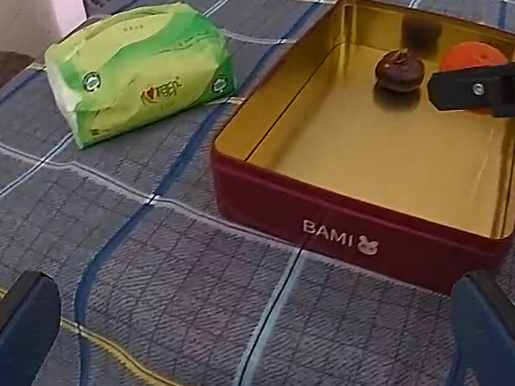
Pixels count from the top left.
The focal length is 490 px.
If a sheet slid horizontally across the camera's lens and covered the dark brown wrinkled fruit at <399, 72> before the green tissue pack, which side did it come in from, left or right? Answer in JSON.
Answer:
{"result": "right"}
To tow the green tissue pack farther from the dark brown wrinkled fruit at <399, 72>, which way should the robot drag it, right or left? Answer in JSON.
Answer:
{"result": "left"}
